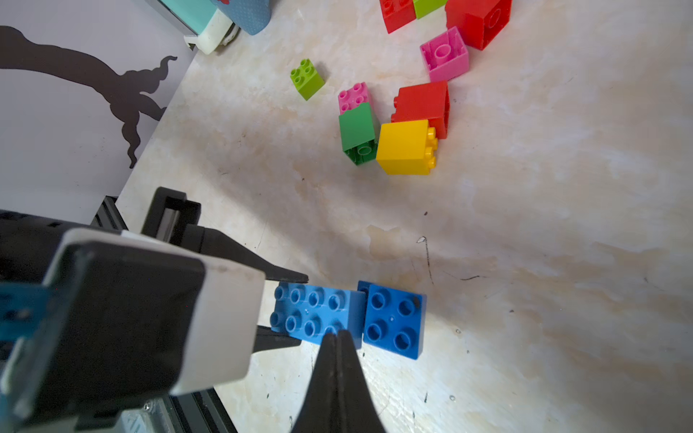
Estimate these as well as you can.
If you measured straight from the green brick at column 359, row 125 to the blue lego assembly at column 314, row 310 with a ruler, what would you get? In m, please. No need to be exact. 0.15
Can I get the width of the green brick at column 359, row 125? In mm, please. 36
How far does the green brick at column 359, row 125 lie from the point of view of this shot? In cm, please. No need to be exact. 22
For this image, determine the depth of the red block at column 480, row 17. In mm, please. 195
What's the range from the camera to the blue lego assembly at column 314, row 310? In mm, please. 154
